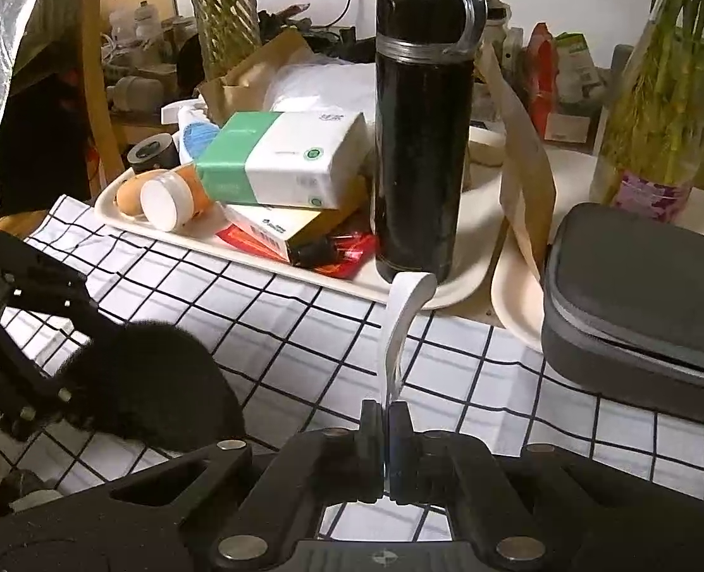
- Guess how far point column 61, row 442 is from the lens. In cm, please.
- 30.0 centimeters
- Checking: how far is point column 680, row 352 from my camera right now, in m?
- 0.230 meters
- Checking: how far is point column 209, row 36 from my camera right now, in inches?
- 19.3 inches
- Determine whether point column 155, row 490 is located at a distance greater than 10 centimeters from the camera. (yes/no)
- no
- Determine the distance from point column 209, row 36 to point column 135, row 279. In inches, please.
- 11.8 inches
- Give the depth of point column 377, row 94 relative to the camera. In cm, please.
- 29.8 centimeters
